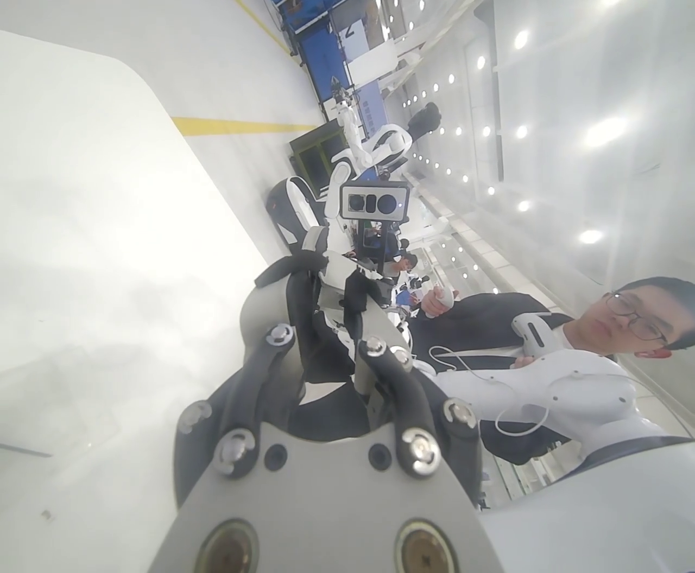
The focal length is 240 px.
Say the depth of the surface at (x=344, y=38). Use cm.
528.5 cm
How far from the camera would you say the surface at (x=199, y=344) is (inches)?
15.5 in
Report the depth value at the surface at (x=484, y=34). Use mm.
5336 mm
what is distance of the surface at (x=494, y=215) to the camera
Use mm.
6597 mm
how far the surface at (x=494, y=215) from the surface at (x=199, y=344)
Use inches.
314.0 in
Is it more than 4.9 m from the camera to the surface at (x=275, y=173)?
No
